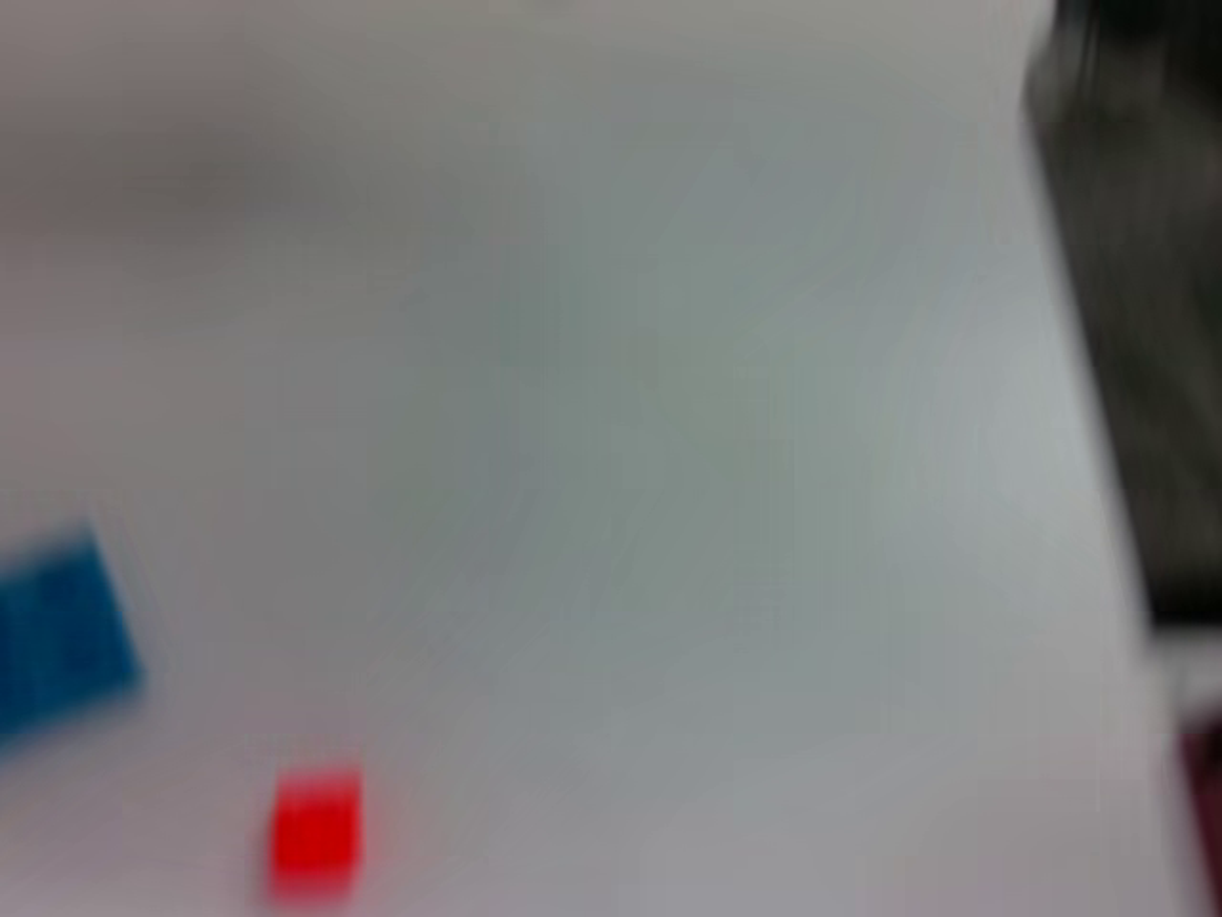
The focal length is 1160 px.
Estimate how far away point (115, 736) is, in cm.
24.3
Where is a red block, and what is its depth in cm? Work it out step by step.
Position in the image: (316, 828)
Opposite edges: (272, 834), (363, 834)
Span in pixels = 363 - 272 = 91 px
Real span: about 1.8 cm
Depth = focal length * real span / span in pixels = 1160 * 1.8 / 91 = 22.9 cm
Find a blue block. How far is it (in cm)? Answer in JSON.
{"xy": [58, 640], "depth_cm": 24.4}
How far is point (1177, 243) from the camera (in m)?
1.49
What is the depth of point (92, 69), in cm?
32.2
